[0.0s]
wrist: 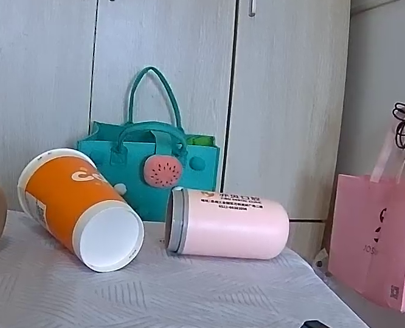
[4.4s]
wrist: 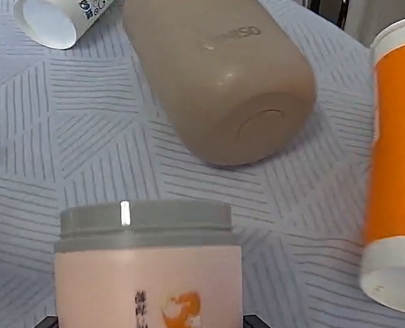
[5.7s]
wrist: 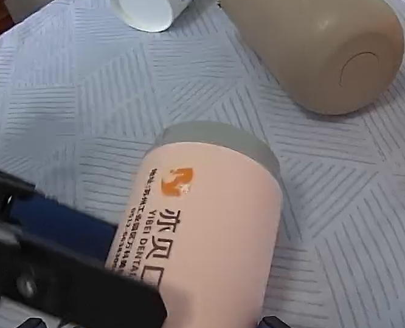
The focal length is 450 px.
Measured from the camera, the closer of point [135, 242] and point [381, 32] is point [135, 242].
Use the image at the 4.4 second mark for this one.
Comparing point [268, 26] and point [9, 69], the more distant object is point [9, 69].
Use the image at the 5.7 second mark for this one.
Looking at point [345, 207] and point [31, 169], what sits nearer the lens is point [345, 207].
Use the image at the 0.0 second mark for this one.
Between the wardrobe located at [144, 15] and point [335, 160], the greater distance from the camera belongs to point [335, 160].
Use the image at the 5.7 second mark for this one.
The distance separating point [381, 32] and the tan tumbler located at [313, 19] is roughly 3.6 cm.
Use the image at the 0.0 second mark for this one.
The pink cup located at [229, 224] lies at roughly 41.7 cm from the camera.
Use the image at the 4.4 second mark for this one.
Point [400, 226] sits 17.4 cm from the camera.
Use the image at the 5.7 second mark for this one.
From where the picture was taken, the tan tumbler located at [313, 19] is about 21.3 cm away.
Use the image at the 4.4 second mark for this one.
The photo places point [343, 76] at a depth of 29.6 cm.
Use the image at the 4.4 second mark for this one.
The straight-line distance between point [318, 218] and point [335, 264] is 2.7 cm.
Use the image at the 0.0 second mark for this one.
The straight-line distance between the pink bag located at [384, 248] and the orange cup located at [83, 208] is 75.7 cm.
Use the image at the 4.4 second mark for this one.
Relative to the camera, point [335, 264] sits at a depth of 21.5 cm.
